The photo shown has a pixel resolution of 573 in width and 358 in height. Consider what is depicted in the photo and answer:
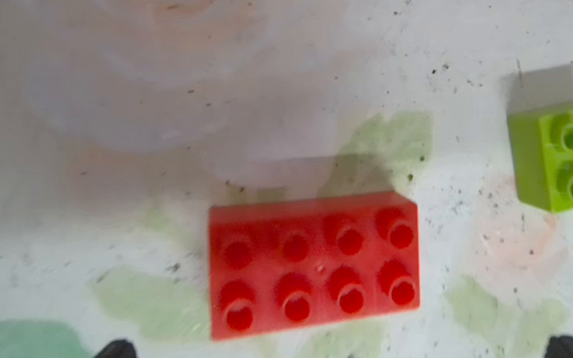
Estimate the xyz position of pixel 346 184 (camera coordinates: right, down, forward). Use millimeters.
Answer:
(21, 1, 167)

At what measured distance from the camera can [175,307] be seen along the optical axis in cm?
16.5

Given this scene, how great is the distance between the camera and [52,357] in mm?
162

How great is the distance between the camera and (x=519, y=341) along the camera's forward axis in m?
0.184

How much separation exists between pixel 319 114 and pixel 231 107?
2.9cm

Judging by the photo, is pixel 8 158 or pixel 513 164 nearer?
pixel 8 158

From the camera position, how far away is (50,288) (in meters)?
0.159

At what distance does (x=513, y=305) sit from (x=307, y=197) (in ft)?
0.294

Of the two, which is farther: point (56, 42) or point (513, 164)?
point (513, 164)

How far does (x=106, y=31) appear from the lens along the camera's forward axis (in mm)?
150

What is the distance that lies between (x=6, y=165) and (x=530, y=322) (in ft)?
0.611

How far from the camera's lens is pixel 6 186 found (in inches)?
6.03

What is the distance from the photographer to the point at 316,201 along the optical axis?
163 mm

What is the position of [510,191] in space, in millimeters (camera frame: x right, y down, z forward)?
(85, 4, 175)

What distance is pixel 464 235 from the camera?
17.5 cm

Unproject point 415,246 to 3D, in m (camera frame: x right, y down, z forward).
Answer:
(0.041, 0.019, 0.152)

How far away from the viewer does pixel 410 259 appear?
152 mm

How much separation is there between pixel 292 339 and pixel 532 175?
0.100 m

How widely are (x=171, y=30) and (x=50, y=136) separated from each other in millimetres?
46

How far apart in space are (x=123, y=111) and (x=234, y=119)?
34 mm
